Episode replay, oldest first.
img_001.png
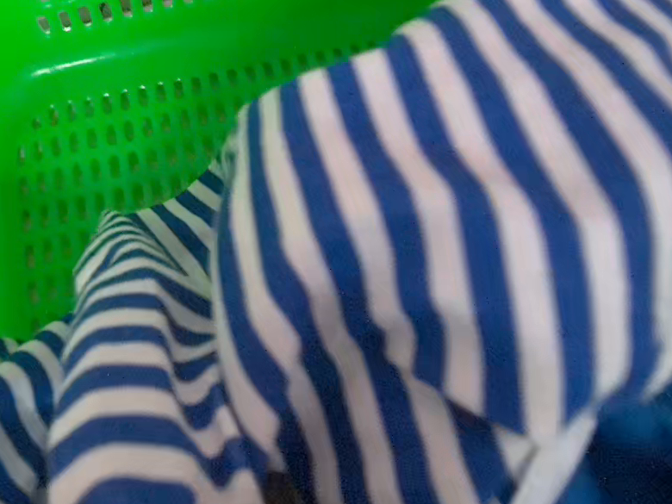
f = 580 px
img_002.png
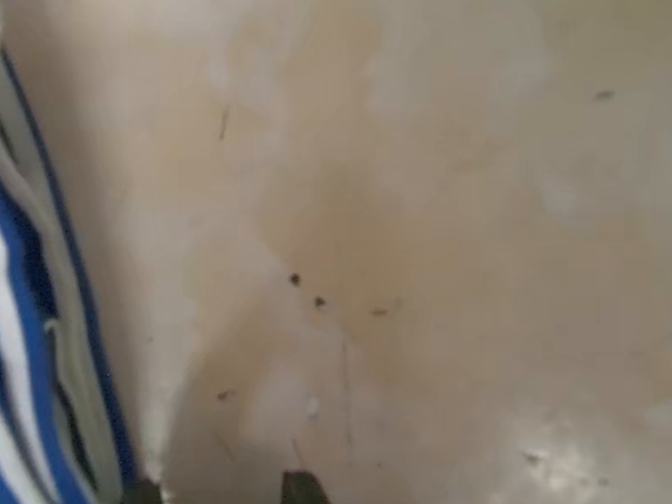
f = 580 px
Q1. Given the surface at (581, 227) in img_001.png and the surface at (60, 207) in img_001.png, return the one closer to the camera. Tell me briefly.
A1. Going with the surface at (581, 227) in img_001.png.

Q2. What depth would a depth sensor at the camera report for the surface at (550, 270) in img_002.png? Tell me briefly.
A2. Depth: 9.8 cm.

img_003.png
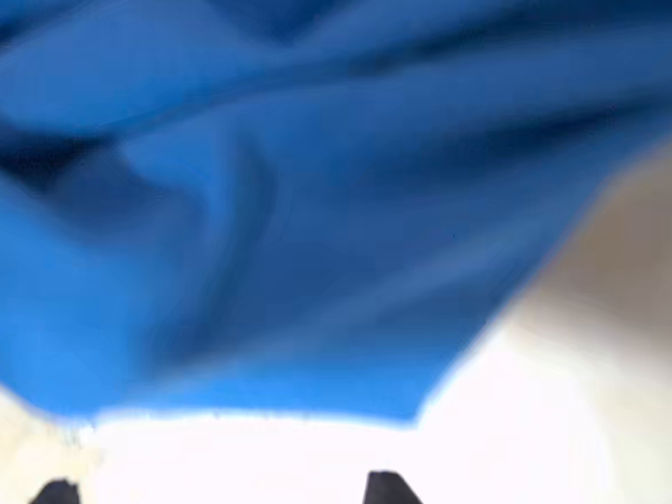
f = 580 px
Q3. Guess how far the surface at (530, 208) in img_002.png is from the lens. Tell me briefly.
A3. 9.6 cm.

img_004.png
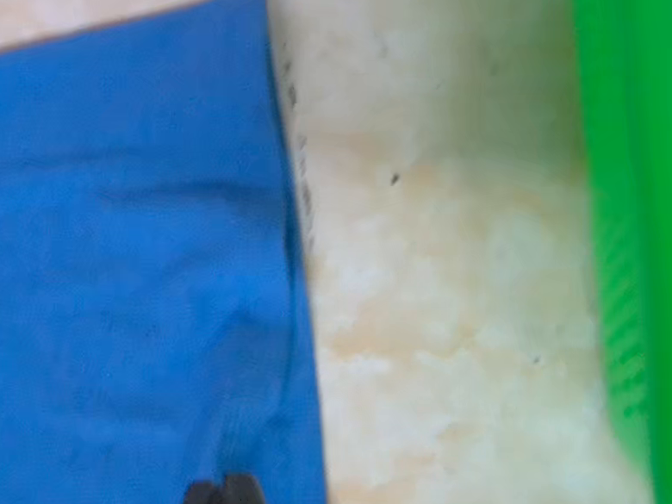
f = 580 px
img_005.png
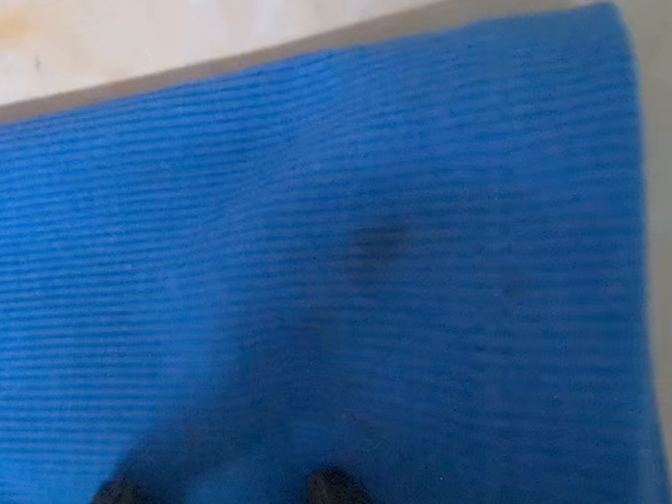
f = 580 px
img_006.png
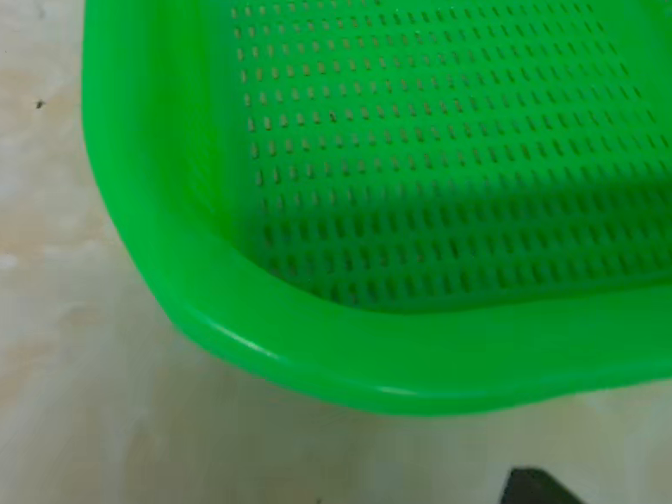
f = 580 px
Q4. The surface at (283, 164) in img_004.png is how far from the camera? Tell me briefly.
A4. 22.9 cm.

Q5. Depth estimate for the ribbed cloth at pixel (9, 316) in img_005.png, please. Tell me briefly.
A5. It's about 9.5 cm away.

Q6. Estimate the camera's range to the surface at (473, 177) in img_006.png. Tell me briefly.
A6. The surface at (473, 177) in img_006.png sits about 23.4 cm away.

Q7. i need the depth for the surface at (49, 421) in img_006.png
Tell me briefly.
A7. I'd estimate 17.1 cm.

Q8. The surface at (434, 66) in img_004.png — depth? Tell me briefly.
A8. It's 23.4 cm away.

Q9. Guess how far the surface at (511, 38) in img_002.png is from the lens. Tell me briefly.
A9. 9.2 cm from the camera.

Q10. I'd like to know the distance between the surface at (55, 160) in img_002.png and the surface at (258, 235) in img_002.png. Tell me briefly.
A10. My estimate is 3.8 cm.

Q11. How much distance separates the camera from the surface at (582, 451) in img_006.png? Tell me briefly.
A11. The camera is 20.5 cm from the surface at (582, 451) in img_006.png.

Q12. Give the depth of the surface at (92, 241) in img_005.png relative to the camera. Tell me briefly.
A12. Roughly 9.4 cm.

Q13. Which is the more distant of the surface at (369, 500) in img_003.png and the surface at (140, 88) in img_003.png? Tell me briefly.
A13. The surface at (140, 88) in img_003.png is farther.

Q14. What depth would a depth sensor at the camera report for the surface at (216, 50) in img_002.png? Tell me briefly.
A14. It's about 9.0 cm away.

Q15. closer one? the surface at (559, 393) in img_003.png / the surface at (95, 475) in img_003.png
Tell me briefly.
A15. The surface at (559, 393) in img_003.png, by the look of it.

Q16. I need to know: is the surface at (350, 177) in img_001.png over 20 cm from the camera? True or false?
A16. false

